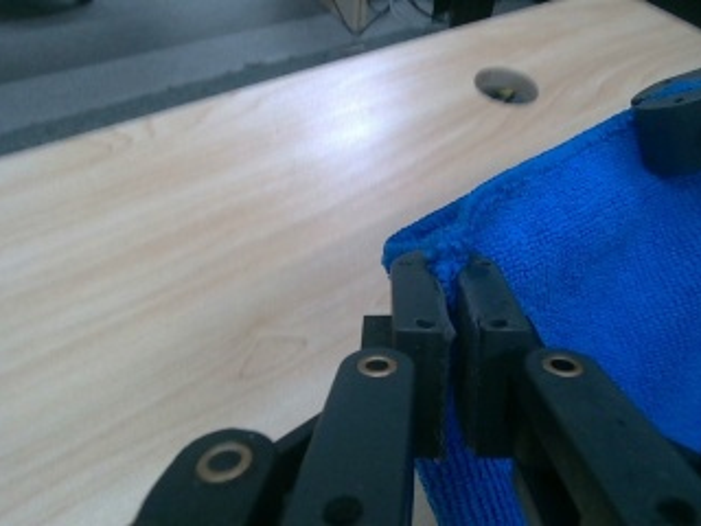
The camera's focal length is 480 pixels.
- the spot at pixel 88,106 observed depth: 1242 millimeters
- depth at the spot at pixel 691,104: 125 millimeters
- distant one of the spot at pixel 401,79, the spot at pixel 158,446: The spot at pixel 401,79
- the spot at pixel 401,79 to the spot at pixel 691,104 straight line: 246 millimeters
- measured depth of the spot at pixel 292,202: 266 millimeters
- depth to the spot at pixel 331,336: 216 millimeters
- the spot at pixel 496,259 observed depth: 107 millimeters
